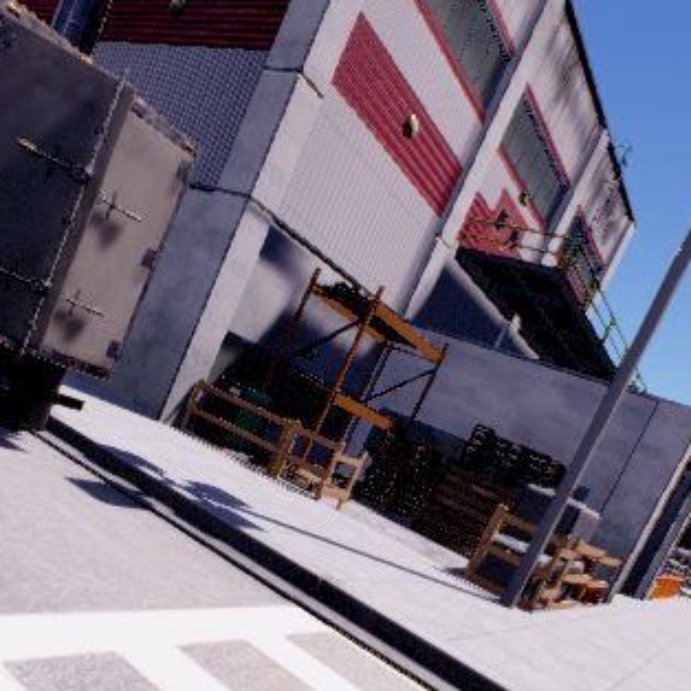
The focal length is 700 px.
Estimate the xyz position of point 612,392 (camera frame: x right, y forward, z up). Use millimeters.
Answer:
(3649, 10782, -787)

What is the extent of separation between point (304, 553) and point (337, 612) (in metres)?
1.22

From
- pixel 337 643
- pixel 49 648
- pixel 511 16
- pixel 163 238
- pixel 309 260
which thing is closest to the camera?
pixel 49 648

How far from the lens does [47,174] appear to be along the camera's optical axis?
6542 millimetres

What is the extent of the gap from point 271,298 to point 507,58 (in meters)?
10.5

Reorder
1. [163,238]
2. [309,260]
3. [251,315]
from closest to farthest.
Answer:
[163,238] < [251,315] < [309,260]

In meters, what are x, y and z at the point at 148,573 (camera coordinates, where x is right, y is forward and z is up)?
(-1.65, 5.53, -1.91)

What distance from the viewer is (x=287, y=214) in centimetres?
1637

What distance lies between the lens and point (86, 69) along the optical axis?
665 cm

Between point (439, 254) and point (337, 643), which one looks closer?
point (337, 643)

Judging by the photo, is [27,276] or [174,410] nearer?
[27,276]

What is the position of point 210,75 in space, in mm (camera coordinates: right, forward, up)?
(-3125, 16658, 5747)

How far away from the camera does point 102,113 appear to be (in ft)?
22.1

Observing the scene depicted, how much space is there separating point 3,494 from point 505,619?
263 inches

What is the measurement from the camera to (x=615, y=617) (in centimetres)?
1559

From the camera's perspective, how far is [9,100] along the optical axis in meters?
6.36

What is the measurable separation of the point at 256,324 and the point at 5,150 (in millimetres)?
10322

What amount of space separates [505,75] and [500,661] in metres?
18.9

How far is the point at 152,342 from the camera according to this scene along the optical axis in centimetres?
1533

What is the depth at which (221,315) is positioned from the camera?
15.2 metres

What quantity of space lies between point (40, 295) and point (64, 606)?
11.0 ft

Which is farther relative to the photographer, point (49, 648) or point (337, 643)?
point (337, 643)

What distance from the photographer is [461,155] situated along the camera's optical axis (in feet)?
71.9
